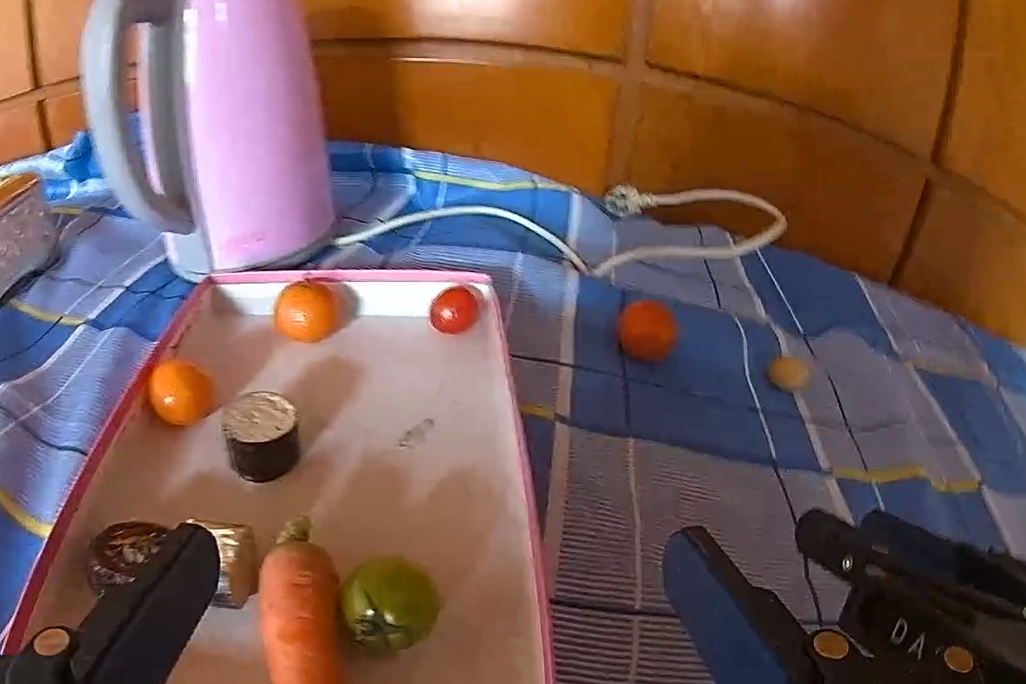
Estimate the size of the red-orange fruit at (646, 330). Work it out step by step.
Real span ≈ 3.8 cm
Endpoints: (646, 300), (646, 361)
Span in pixels = 361 − 300 = 61 px
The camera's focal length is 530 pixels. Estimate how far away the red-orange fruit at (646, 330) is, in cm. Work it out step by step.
Depth = focal length × real span / span in pixels = 530 × 3.8 / 61 = 33.0 cm
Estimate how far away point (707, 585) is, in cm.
8.5
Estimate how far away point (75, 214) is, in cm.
48.1
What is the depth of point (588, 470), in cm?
25.1
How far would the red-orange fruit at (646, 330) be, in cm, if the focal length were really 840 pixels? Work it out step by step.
Depth = focal length × real span / span in pixels = 840 × 3.8 / 61 = 52.3 cm
